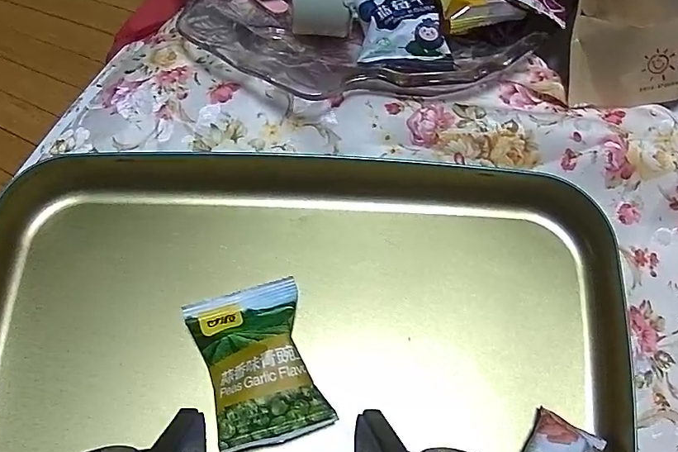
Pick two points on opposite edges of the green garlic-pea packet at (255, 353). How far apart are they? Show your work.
Real size: about 6.8 cm
Edges: (237, 291), (281, 443)
Apparent size = sqrt((281 - 237)^2 + (443 - 291)^2) = 158 px
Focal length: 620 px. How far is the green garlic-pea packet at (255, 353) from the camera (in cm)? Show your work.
Depth = focal length * real size / apparent size = 620 * 6.8 / 158 = 26.7 cm
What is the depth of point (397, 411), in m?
0.26
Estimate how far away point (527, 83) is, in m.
0.31
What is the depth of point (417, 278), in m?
0.28
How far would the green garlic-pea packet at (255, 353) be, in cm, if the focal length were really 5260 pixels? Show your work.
Depth = focal length * real size / apparent size = 5260 * 6.8 / 158 = 226.4 cm
